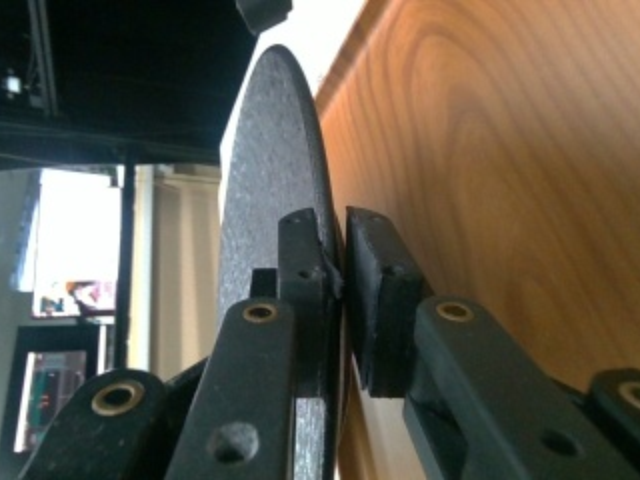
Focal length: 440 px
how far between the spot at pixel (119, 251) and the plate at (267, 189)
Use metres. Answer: Close to 1.430 m.
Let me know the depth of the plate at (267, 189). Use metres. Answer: Roughly 0.183 m.
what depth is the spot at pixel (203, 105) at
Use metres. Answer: About 1.413 m.
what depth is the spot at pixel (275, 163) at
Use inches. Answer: Looks like 6.9 in.
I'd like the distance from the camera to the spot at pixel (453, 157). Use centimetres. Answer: About 19.0 cm from the camera.
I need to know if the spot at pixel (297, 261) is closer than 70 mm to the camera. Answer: No
